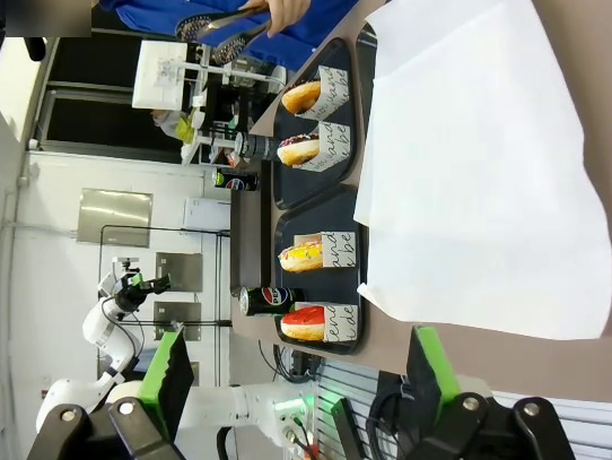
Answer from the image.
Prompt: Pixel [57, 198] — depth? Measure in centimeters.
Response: 376.0 cm, roughly.

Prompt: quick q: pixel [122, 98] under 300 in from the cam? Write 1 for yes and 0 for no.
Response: 1

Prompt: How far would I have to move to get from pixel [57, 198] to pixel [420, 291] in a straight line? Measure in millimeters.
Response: Roughly 4339 mm in a straight line.

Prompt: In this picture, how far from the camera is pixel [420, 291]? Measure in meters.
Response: The depth is 0.430 m.

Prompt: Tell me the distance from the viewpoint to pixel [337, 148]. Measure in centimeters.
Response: It's about 64.0 cm away.

